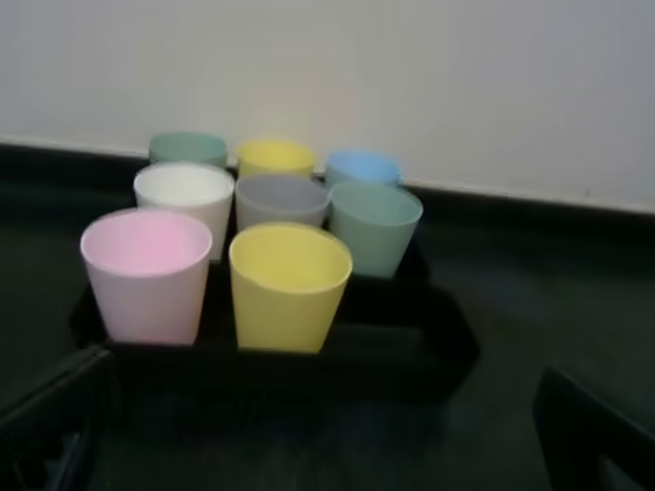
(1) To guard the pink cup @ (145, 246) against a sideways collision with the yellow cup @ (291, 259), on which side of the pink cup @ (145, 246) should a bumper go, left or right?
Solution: Right
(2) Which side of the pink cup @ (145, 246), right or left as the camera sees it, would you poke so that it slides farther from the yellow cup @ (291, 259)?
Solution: Right
